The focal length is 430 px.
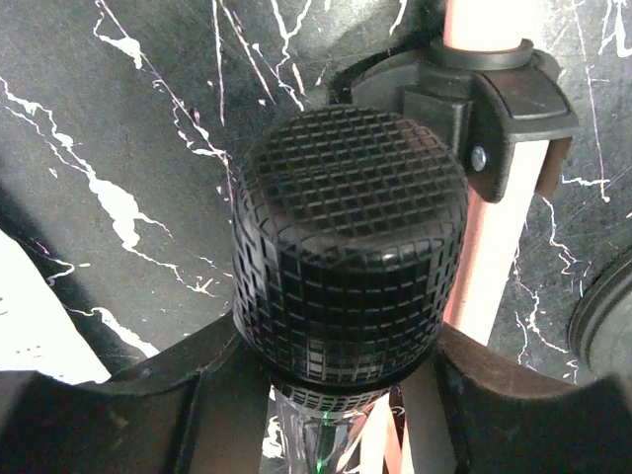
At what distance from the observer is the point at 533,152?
0.301 ft

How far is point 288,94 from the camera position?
13.2 cm

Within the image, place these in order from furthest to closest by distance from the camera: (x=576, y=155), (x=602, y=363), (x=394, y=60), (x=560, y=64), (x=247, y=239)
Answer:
1. (x=602, y=363)
2. (x=576, y=155)
3. (x=560, y=64)
4. (x=394, y=60)
5. (x=247, y=239)

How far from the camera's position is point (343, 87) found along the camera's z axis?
0.133 meters

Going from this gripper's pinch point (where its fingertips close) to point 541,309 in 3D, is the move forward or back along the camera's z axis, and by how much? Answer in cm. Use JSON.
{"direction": "forward", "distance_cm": 5.5}

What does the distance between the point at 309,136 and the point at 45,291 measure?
121mm

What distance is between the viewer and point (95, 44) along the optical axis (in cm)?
11.9

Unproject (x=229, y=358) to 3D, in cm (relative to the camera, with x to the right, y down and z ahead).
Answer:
(-1.7, 2.4, 8.5)

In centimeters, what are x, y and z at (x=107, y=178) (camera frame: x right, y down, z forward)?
(-6.7, -1.9, 14.0)

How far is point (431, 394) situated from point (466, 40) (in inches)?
3.13

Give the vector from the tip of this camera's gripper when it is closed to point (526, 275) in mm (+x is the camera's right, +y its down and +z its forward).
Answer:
(90, -2, 41)

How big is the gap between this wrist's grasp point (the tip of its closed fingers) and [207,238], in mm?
50

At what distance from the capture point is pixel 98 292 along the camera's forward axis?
6.51 inches

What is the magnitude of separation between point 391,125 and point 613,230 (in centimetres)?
14.8

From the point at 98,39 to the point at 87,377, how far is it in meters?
0.133

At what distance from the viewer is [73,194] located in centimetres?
14.2

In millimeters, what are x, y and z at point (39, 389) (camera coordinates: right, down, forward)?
(-24, 13, 37)

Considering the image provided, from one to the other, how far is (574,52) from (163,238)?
0.503 ft

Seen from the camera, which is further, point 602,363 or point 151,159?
point 602,363

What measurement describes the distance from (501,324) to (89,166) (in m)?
0.189

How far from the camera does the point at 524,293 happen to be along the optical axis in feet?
0.645

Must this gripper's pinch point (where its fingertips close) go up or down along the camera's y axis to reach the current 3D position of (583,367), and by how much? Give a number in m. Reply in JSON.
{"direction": "down", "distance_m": 0.057}

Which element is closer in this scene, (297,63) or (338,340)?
(338,340)

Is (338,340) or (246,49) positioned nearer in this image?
(338,340)

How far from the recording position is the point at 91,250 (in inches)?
6.09

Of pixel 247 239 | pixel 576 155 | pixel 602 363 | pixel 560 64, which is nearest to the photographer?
pixel 247 239

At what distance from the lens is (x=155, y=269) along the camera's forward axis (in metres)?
0.163
